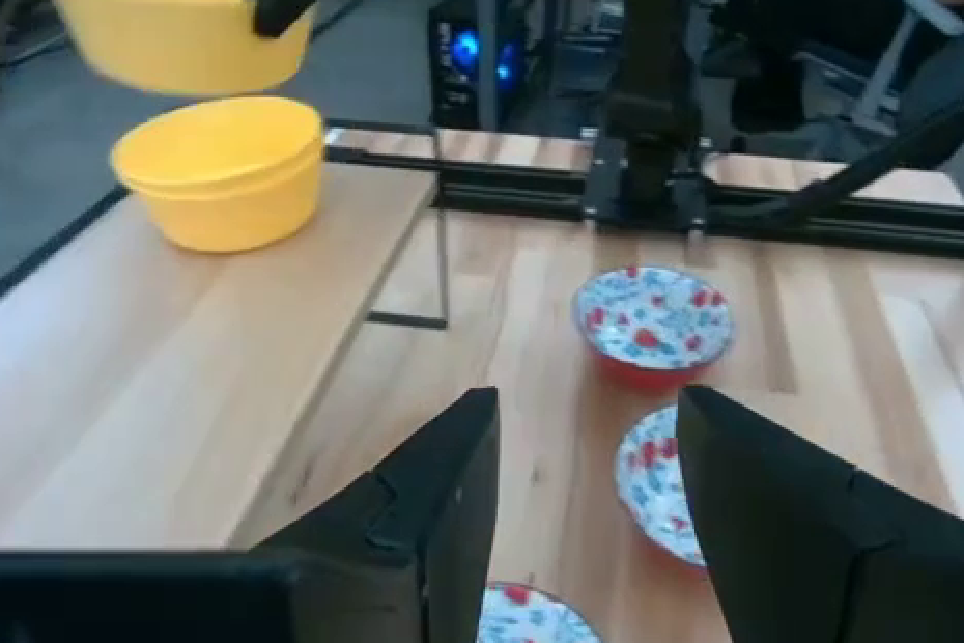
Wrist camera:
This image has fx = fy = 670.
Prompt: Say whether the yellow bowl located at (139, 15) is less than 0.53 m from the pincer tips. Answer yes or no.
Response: Yes.

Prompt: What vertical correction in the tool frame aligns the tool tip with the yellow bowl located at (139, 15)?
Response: 0.073 m up.

